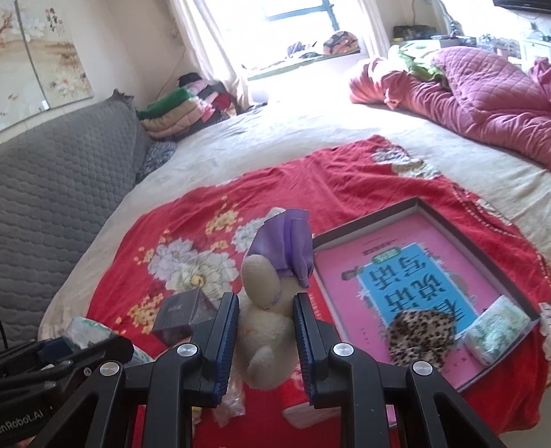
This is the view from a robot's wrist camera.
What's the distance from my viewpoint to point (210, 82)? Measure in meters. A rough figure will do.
2.32
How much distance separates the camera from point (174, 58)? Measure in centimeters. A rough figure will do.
224
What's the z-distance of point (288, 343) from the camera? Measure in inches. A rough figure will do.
4
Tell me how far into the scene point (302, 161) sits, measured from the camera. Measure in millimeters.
731
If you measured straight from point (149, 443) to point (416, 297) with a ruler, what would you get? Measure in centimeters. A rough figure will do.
33
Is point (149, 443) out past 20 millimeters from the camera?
yes
